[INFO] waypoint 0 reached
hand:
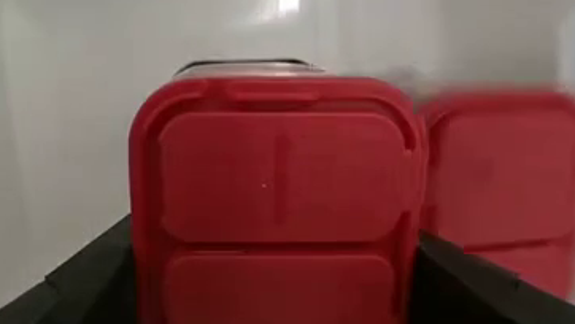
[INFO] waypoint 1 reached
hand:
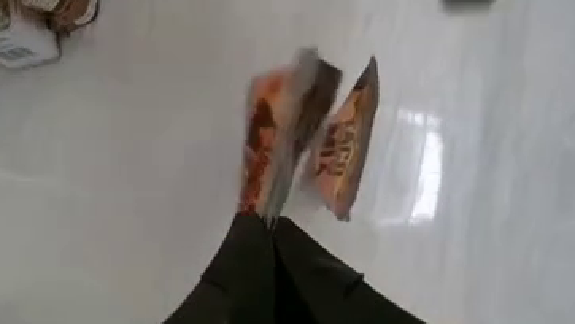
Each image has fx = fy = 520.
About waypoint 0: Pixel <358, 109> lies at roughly 3.1 inches from the camera.
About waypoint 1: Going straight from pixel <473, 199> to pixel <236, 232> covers 11.6 inches.
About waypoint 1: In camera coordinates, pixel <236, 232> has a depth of 3.8 inches.
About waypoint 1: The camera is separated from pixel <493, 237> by 14.1 inches.
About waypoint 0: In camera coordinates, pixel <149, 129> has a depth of 3.0 inches.
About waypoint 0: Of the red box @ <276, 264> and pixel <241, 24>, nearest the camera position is the red box @ <276, 264>.
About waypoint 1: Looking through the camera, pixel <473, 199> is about 14.2 inches away.
